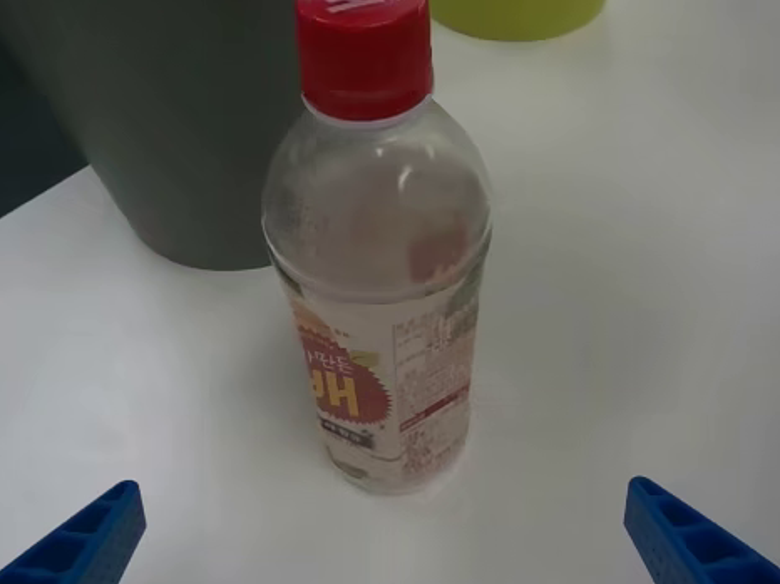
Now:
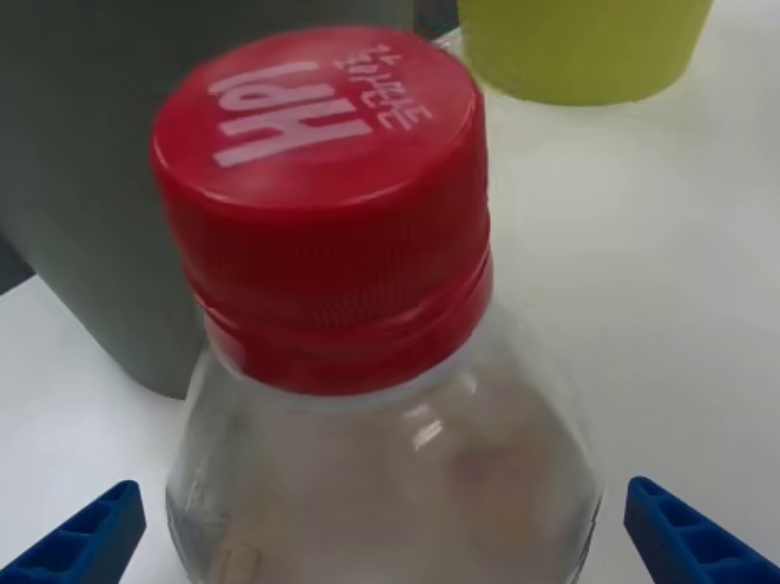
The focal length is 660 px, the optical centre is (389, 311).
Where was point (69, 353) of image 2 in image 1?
[102, 238]
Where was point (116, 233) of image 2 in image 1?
[168, 119]
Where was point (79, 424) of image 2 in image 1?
[119, 287]
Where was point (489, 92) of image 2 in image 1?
[436, 29]
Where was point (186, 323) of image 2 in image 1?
[210, 197]
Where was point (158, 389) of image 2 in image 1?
[180, 259]
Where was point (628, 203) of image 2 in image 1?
[547, 117]
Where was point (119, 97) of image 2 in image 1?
[184, 14]
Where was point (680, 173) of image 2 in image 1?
[589, 94]
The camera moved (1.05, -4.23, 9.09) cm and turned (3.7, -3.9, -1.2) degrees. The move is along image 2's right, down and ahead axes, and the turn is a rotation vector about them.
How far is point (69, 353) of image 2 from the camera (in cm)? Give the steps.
Same point in image 1: (102, 238)
Lens distortion: small
Corrected for the turn = (102, 238) rotated by (-3.7, 3.9, 1.2) degrees = (156, 277)
Parallax in x = 156 − 69 = 87 px
Pixels from centre = 156 − 389 = -233 px
Depth = (focal length × move right − pixels from centre × move ahead) / parallax = (660 × 1.05 − (-233) × 9.09) / 87 = (693 − (-2117.97)) / 87 = 2810.97 / 87 = 32.3 cm
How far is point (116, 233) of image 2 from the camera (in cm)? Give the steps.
Same point in image 1: (168, 119)
Lens distortion: small
Corrected for the turn = (168, 119) rotated by (-3.7, 3.9, 1.2) degrees = (224, 164)
Parallax in x = 224 − 116 = 108 px
Pixels from centre = 224 − 389 = -165 px
Depth = (focal length × move right − pixels from centre × move ahead) / parallax = (660 × 1.05 − (-165) × 9.09) / 108 = (693 − (-1499.85)) / 108 = 2192.85 / 108 = 20.3 cm
